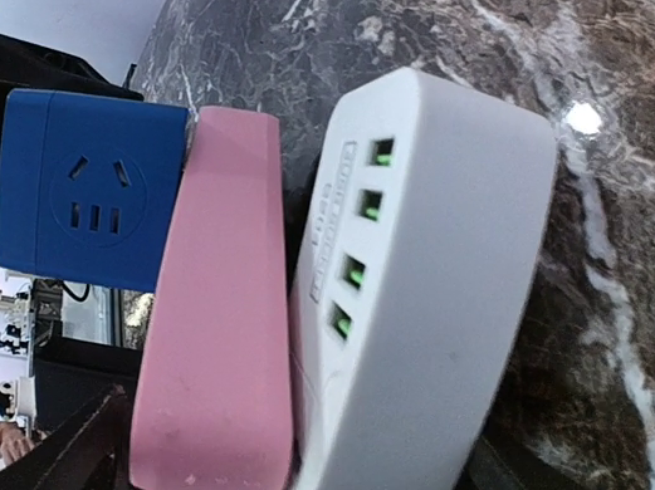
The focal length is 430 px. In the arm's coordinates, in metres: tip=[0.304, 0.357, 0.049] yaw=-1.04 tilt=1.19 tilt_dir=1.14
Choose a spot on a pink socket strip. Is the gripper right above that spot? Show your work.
Pink socket strip: pixel (211, 420)
Where the gripper would land: (383, 403)
Gap right in the image ≈ 0.014 m (as if seen from straight overhead; perspective puts the point's pixel left of the landing spot)
Gap up in the image ≈ 0.000 m
Image right, in the arm's axes = (cos(yaw), sin(yaw)) = (cos(-1.04), sin(-1.04)) = (0.506, -0.862)
Image up, in the arm's axes = (-sin(yaw), cos(yaw)) = (0.862, 0.506)
Move = gap right * image right + gap up * image up = 0.014 * (0.506, -0.862) + 0.000 * (0.862, 0.506) = (0.007, -0.012) m
Goal = tip + move = (0.304, 0.357) + (0.007, -0.012) = (0.311, 0.345) m
Distance to move = sqrt(0.007^2 + (-0.012)^2) = 0.014 m
Lined up (within 0.02 m)? 0.014 < 0.02, so yes
